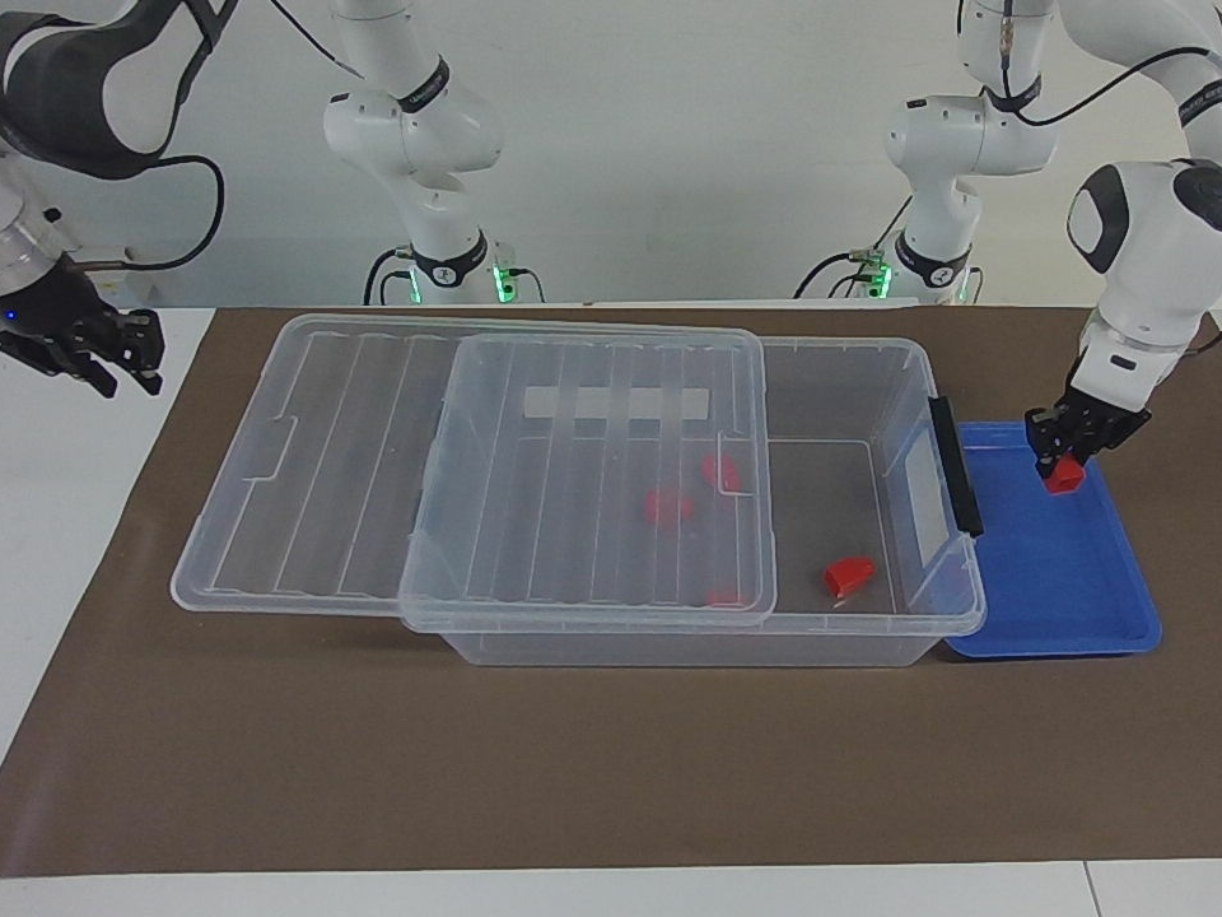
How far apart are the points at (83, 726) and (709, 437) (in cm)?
75.2
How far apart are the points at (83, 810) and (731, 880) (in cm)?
66.7
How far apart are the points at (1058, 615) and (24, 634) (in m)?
1.22
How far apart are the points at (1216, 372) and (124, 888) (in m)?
1.52
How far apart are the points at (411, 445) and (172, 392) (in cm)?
51.3
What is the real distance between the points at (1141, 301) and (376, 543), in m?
0.75
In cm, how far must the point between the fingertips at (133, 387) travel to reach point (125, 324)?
11.4
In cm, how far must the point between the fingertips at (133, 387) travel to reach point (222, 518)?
15.6
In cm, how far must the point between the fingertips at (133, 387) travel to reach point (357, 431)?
21.0
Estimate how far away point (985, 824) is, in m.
0.81
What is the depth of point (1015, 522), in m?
1.02
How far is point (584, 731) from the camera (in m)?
0.86
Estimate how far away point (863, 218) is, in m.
1.88
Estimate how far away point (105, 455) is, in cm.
106.0
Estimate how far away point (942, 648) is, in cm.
91.2
